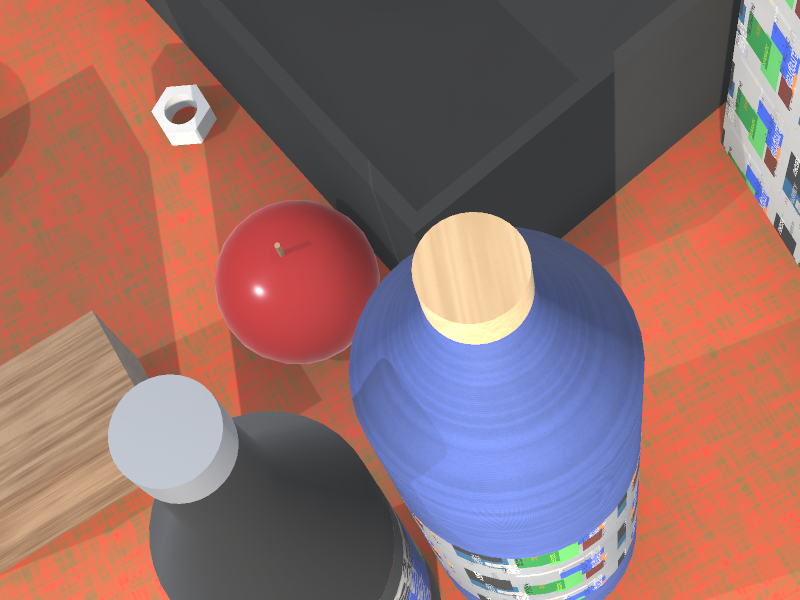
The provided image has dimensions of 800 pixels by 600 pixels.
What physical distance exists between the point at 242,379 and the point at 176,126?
0.13 m

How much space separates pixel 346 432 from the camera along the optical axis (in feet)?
2.29

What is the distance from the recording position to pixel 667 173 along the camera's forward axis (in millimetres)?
720

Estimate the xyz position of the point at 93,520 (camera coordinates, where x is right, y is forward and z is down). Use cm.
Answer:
(-14.0, 69.9, 10.1)

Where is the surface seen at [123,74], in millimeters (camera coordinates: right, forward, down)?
(-140, 778, -114)

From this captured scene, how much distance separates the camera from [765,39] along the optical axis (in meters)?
0.60

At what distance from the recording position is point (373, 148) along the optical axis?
0.74m

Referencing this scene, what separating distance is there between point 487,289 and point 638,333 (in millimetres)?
87

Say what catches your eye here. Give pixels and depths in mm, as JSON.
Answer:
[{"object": "bottle", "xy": [507, 408], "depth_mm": 413}]

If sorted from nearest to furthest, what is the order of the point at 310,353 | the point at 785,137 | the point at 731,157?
1. the point at 785,137
2. the point at 310,353
3. the point at 731,157

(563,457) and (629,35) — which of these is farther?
(629,35)

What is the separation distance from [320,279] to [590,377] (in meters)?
0.25

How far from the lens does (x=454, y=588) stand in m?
0.67

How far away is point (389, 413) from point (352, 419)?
26.4 cm

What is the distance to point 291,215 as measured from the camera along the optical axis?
0.67 metres

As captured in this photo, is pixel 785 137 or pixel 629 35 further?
pixel 629 35

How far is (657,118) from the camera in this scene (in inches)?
26.85

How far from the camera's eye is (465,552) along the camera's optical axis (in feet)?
1.70
